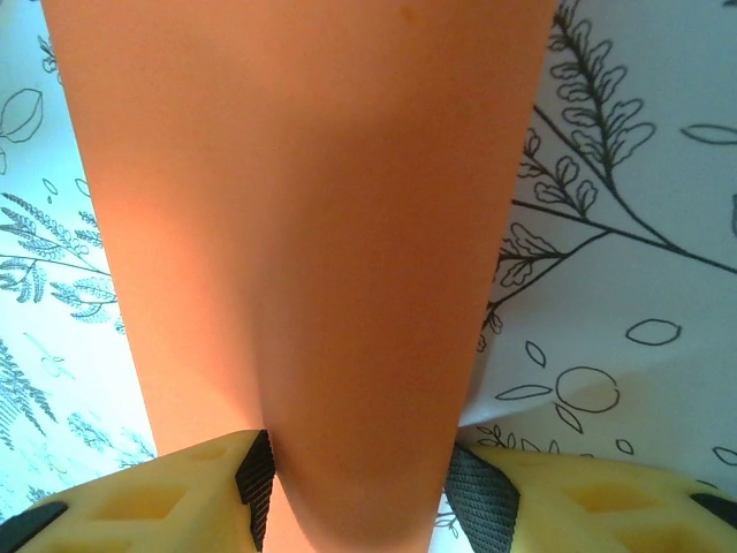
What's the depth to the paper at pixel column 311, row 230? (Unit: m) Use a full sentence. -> The distance between the camera and the paper at pixel column 311, row 230 comes out to 0.072m.
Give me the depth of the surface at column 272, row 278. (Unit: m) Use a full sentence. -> The distance between the camera and the surface at column 272, row 278 comes out to 0.080m.
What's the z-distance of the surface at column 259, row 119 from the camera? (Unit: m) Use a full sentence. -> The range from the camera to the surface at column 259, row 119 is 0.068m.
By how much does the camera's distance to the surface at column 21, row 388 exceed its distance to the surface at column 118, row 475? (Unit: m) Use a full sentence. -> The front-to-back separation from the surface at column 118, row 475 back to the surface at column 21, row 388 is 0.096m.
